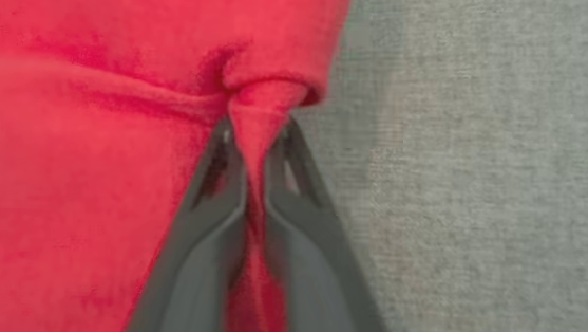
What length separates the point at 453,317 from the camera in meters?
0.135

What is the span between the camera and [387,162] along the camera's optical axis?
14.8 cm

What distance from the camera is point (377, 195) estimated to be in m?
0.146

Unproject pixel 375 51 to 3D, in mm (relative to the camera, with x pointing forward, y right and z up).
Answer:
(159, 25, 35)

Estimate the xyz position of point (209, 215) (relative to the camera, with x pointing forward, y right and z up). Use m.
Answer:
(0.079, -0.013, -0.007)

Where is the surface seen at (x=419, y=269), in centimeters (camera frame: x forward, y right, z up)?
(13.9, 3.1, -2.5)

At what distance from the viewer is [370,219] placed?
0.144 meters

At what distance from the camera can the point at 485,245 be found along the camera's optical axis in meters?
0.139

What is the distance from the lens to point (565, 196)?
0.139m

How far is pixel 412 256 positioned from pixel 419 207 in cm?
1.3

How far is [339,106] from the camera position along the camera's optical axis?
0.508 feet

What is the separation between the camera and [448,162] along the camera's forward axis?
146mm

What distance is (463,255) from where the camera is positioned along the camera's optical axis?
139 millimetres
